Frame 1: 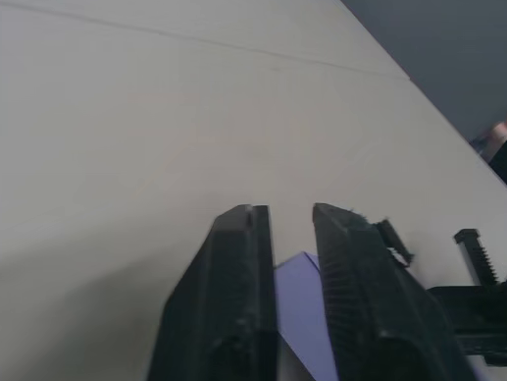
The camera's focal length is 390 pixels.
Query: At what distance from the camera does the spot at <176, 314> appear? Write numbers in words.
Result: six centimetres
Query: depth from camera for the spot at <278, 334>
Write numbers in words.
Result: six centimetres
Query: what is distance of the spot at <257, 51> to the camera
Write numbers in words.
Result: thirty-four centimetres
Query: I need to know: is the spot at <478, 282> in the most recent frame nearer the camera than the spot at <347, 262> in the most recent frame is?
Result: no
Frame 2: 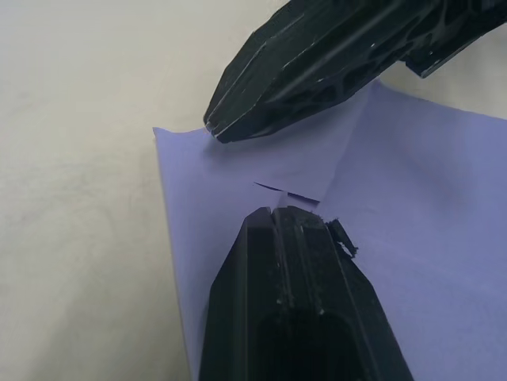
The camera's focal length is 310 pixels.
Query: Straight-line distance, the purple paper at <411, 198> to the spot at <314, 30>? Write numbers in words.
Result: six centimetres
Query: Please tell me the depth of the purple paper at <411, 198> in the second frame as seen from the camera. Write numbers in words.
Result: eleven centimetres
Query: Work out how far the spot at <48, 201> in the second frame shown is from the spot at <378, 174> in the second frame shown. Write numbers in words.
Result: eleven centimetres
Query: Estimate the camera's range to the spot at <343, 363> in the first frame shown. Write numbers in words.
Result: seven centimetres
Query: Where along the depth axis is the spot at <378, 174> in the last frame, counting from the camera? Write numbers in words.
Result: eleven centimetres
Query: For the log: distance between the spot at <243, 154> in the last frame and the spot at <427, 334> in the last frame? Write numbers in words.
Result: eight centimetres
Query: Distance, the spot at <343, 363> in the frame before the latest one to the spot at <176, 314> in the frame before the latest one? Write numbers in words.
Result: three centimetres
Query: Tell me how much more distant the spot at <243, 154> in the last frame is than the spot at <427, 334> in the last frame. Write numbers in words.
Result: three centimetres
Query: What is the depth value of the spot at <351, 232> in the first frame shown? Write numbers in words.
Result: seven centimetres
